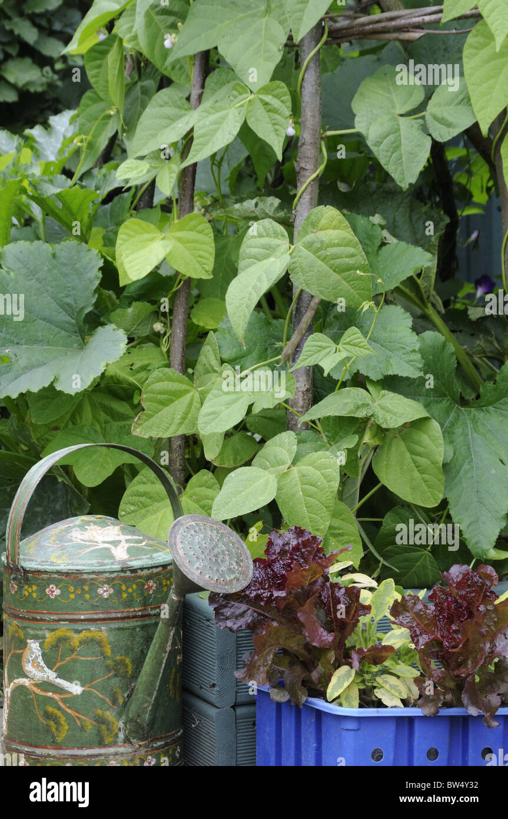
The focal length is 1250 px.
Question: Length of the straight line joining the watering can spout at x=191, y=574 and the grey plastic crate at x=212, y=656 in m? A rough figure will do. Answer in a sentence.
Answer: My estimate is 0.2 metres.

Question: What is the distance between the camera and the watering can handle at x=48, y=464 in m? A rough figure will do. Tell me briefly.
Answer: 1.6 metres, roughly.

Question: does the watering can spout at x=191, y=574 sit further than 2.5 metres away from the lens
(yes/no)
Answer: No

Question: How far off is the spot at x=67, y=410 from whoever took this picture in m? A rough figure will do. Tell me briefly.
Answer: 2.0 metres or so.

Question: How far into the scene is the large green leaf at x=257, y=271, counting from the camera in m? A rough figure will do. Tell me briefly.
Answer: 1.7 metres or so.

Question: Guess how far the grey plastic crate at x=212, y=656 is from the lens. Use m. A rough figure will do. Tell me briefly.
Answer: 1.6 metres, roughly.

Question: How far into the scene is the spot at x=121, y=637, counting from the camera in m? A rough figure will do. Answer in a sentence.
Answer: It's 1.6 metres away.

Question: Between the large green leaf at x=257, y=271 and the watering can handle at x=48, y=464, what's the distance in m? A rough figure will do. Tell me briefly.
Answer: Looks like 0.4 metres.

